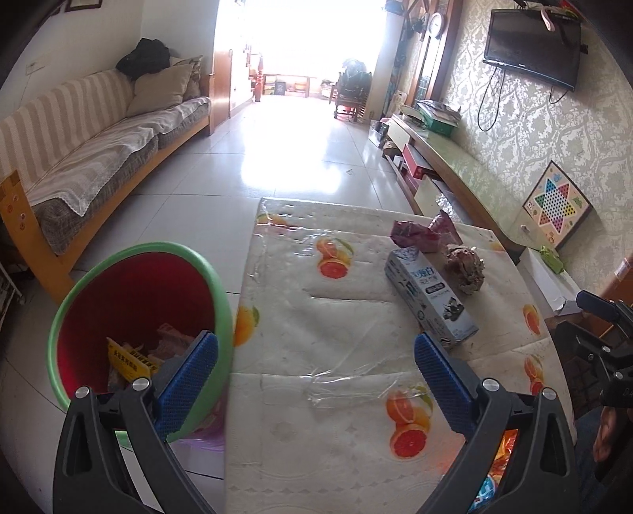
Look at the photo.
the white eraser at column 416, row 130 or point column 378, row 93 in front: not in frame
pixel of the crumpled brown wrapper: column 465, row 269
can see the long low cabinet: yep
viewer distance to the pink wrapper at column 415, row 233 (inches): 13
